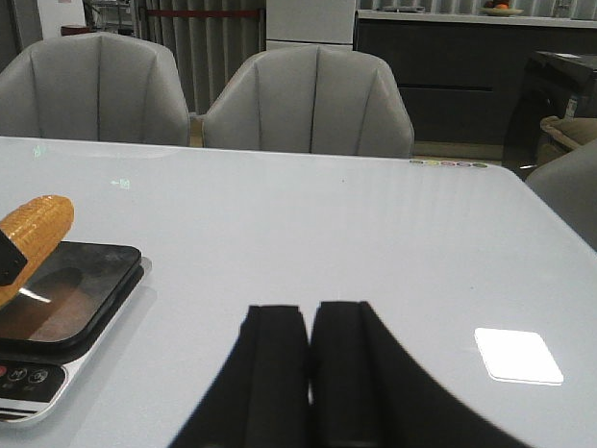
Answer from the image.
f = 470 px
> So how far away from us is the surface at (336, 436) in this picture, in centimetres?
around 7.7 cm
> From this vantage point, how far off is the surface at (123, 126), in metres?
around 1.149 m
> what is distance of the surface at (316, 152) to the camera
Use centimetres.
around 115.3 cm
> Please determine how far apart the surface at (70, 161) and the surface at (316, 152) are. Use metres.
around 0.564 m
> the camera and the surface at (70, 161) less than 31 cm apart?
no
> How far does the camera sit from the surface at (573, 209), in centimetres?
around 74.1 cm
